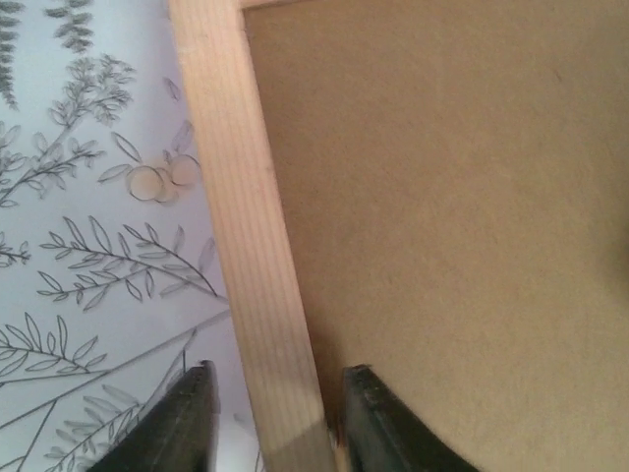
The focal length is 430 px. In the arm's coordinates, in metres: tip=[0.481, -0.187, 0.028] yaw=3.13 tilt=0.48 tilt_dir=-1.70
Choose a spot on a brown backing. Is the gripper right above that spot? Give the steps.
Brown backing: at (475, 123)
Spot straight below the gripper: (278, 388)
Error right in the image ~ 0.050 m
Error up in the image ~ 0.061 m
Image right, in the arm's axes = (cos(yaw), sin(yaw)) = (cos(3.13), sin(3.13)) = (-1.000, 0.012)
Image up, in the arm's axes = (-sin(yaw), cos(yaw)) = (-0.012, -1.000)
Move = error right * image right + error up * image up = 0.050 * (-1.000, 0.012) + 0.061 * (-0.012, -1.000) = (-0.051, -0.060) m
New position = tip + move = (0.481, -0.187) + (-0.051, -0.060) = (0.430, -0.247) m
Length of the move = sqrt((-0.051)**2 + (-0.060)**2) = 0.079 m
Lined up (within 0.02 m)? 0.079 >= 0.02, so no
